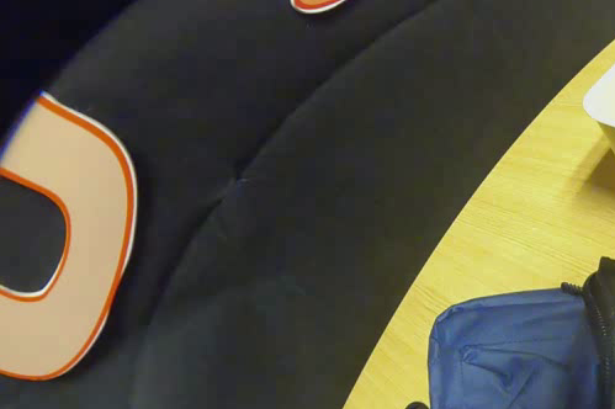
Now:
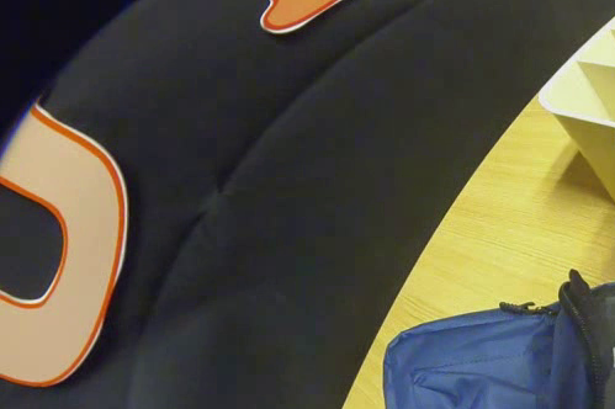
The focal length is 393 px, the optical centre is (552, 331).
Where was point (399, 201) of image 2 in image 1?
[421, 192]
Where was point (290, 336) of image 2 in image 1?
[302, 328]
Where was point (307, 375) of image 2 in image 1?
[317, 366]
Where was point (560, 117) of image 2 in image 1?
[603, 125]
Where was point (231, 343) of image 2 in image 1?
[242, 335]
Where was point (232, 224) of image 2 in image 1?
[248, 214]
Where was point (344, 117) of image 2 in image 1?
[371, 104]
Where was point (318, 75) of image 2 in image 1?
[347, 59]
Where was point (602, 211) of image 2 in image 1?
out of view
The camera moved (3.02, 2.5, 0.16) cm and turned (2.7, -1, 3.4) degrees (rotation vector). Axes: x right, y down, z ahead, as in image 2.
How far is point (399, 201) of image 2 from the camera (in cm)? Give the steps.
Match in image 1: (421, 192)
Lens distortion: too large to triangulate
Depth ≈ 46.3 cm
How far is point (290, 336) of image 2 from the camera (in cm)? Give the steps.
Match in image 1: (302, 328)
Lens distortion: too large to triangulate
Depth ≈ 39.7 cm
